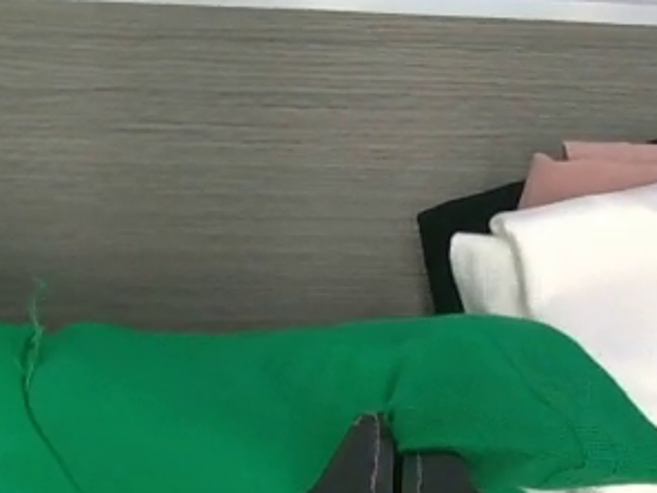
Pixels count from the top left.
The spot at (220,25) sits 40.7cm from the camera.
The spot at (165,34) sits 40.8cm from the camera.
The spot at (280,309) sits 37.0cm from the camera.
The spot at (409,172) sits 38.1cm from the camera.
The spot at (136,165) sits 39.3cm from the camera.
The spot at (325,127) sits 39.0cm from the camera.
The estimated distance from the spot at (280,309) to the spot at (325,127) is 8.3cm.
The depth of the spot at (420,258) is 37.1cm.
